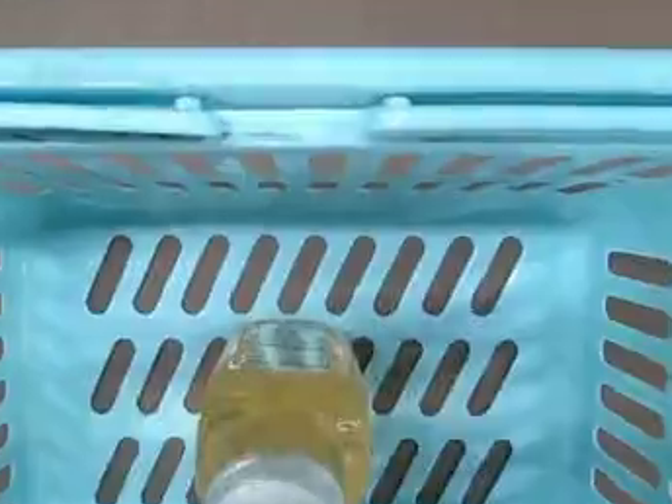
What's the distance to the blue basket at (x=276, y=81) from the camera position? 161 mm.
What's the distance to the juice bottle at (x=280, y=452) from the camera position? 209 mm.
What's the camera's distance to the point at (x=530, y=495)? 356 mm.
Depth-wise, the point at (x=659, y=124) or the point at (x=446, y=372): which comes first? The point at (x=659, y=124).
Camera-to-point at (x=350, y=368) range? 285 mm.
